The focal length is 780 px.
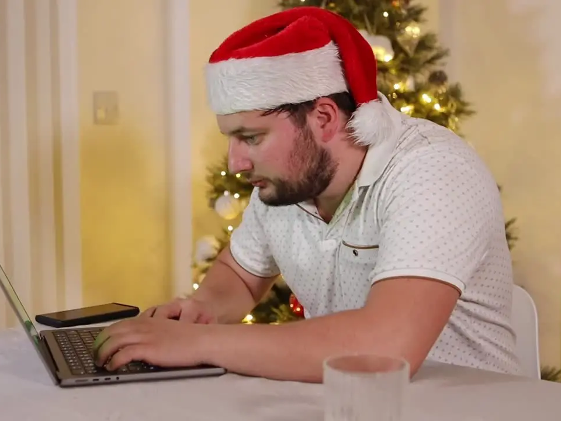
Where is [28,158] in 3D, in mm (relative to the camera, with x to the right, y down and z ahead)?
(-856, -176, 2620)

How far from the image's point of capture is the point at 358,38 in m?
1.48

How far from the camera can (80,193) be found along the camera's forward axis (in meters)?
2.87

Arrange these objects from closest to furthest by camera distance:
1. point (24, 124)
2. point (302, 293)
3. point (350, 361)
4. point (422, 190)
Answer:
point (350, 361) < point (422, 190) < point (302, 293) < point (24, 124)

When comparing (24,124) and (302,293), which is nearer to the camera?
(302,293)

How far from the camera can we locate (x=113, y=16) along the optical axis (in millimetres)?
2880

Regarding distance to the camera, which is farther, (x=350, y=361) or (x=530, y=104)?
(x=530, y=104)

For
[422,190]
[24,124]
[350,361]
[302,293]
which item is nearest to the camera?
[350,361]

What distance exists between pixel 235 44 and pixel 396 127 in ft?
1.10

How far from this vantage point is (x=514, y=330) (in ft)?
5.09

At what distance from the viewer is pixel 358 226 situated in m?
1.43

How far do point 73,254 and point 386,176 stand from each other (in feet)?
5.61

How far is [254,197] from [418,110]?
1082mm

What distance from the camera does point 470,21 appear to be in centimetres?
305

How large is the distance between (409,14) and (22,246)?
151 cm

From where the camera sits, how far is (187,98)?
9.86ft

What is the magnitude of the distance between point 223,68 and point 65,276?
1.60 metres

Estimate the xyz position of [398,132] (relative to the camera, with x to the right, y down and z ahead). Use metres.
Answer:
(0.21, -0.14, 1.43)

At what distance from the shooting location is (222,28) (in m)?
3.08

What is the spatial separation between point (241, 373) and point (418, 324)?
0.84 ft

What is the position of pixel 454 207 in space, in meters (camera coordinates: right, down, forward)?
(0.27, 0.00, 1.22)

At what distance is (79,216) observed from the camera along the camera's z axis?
278cm

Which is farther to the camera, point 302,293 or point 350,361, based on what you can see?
point 302,293
